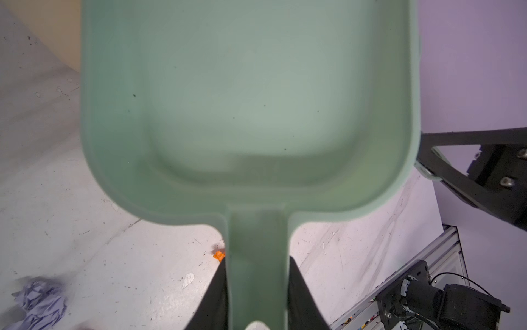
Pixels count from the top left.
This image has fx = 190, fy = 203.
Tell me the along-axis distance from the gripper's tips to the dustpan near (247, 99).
3.5cm.

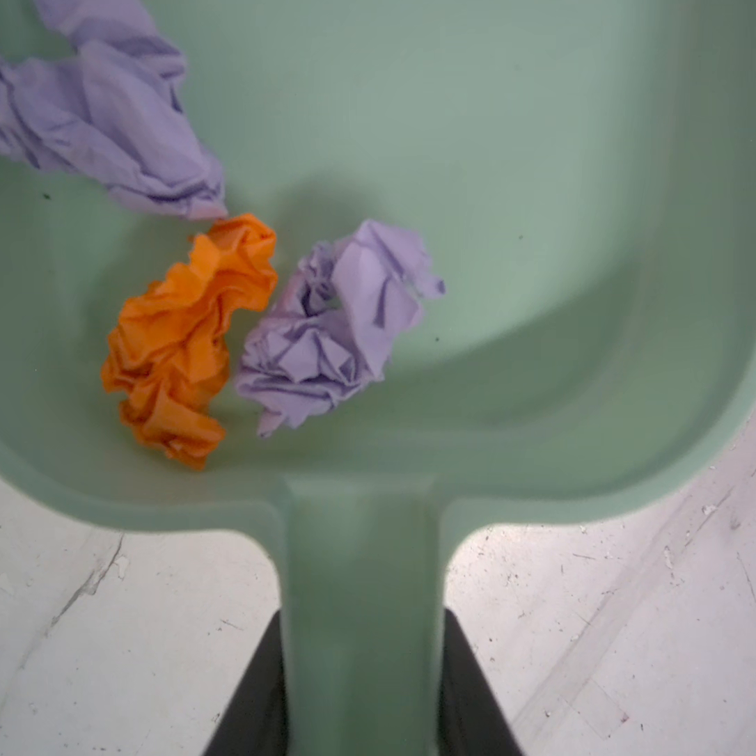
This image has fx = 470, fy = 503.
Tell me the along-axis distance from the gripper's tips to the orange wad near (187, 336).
2.1cm.

